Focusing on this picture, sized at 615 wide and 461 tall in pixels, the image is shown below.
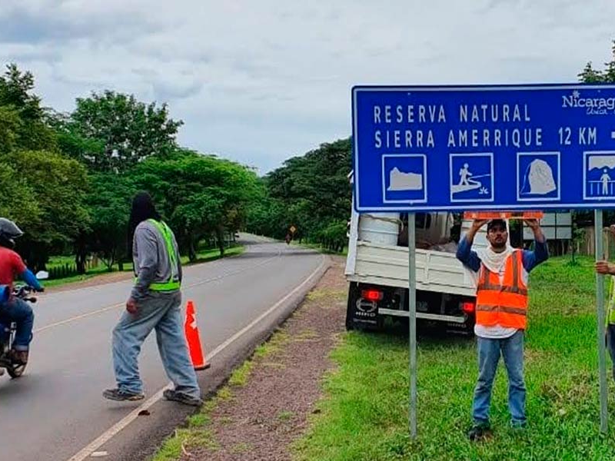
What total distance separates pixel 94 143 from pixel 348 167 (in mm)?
17532

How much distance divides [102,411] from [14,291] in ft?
6.31

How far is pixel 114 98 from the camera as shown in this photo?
5867 cm

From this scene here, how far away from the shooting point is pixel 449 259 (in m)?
10.8

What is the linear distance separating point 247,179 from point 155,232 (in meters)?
48.0

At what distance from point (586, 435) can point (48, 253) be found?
45652 millimetres

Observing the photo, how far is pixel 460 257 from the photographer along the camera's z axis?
5.94m

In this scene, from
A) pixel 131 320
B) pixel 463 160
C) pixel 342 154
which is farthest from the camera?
pixel 342 154

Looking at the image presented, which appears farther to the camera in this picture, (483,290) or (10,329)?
(10,329)

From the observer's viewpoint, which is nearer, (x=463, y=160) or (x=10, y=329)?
(x=463, y=160)

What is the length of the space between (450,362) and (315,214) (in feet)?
144

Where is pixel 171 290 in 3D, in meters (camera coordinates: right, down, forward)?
(-1.29, 0.57, 7.30)

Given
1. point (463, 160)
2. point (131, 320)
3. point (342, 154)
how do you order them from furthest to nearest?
point (342, 154), point (131, 320), point (463, 160)

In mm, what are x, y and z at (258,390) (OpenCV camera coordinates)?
(-517, 1700, 8100)

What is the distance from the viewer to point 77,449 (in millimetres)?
5977

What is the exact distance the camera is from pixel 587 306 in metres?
15.1

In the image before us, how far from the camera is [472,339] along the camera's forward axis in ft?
37.3

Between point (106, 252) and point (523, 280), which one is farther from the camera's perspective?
point (106, 252)

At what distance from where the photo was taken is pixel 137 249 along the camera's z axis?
7.15 meters

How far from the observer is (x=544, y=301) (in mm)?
16164

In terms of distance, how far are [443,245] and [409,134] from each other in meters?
7.14

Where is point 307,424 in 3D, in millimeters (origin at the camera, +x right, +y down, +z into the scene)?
(-3, 1682, 6614)

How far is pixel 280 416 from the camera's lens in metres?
6.95
